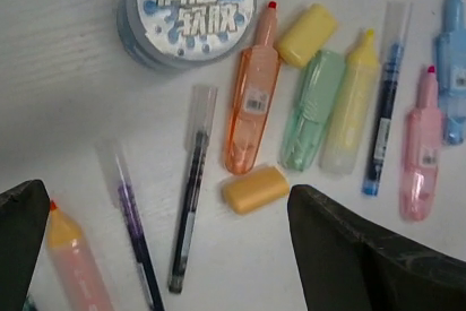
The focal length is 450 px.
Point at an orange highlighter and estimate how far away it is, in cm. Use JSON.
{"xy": [259, 68], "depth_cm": 28.9}
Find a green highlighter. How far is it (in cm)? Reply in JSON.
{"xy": [321, 77], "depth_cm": 30.0}
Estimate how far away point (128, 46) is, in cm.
26.8
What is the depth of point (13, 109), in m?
0.268
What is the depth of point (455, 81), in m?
0.325
